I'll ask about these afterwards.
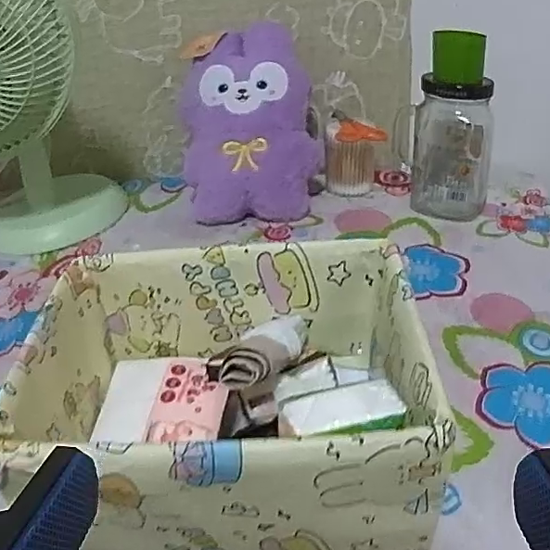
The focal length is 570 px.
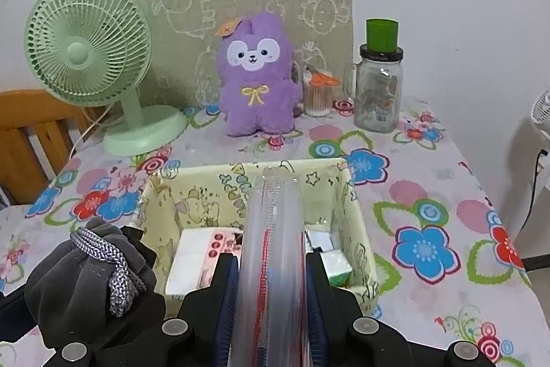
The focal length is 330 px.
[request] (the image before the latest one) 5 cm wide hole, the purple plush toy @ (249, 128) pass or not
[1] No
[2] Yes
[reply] [1]
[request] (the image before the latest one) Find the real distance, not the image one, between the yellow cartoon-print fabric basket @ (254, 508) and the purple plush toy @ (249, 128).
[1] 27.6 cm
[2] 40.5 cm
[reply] [2]
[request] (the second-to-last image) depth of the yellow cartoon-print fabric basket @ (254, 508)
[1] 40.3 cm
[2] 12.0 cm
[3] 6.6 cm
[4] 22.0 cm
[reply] [4]
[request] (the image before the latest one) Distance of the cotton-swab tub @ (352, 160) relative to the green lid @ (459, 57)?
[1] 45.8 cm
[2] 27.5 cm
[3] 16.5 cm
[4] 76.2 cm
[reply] [3]
